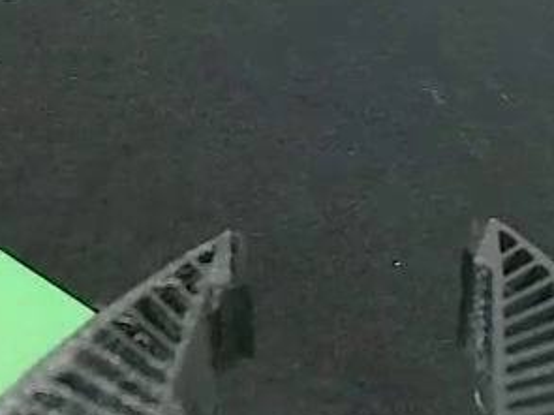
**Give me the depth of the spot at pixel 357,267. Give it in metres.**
Somewhere near 0.236m.

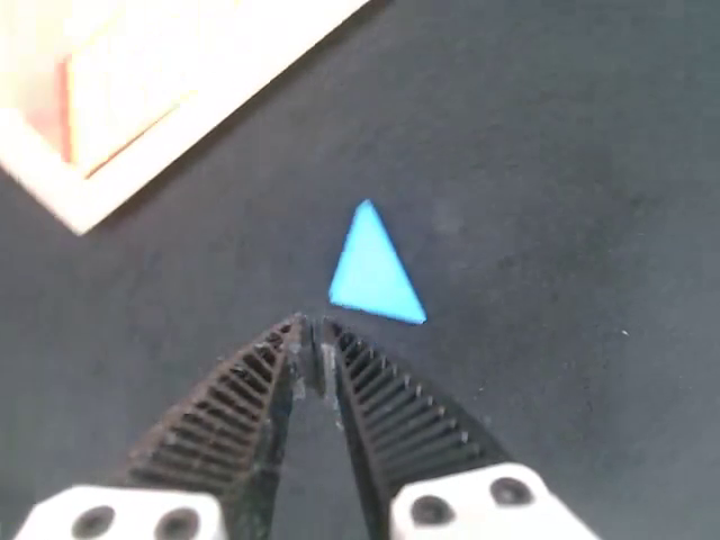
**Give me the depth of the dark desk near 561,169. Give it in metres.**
Somewhere near 0.173m.

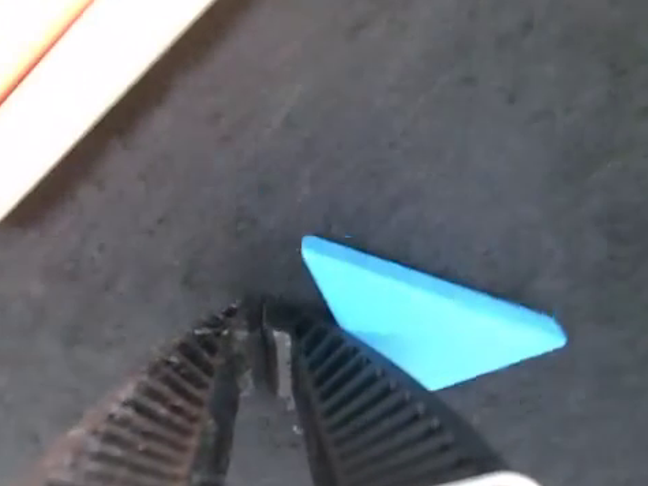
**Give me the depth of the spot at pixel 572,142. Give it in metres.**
Somewhere near 0.099m.

